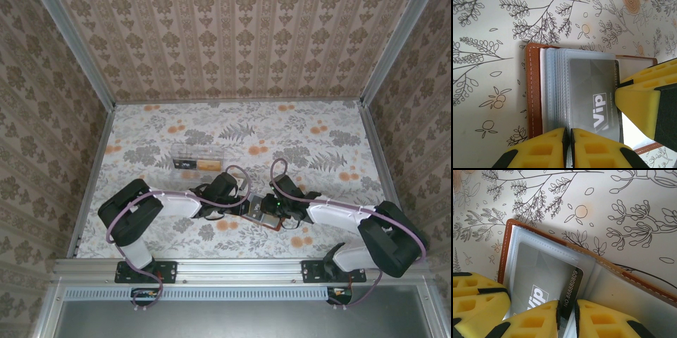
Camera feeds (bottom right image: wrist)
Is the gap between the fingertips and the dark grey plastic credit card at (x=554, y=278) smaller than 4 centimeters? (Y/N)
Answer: Y
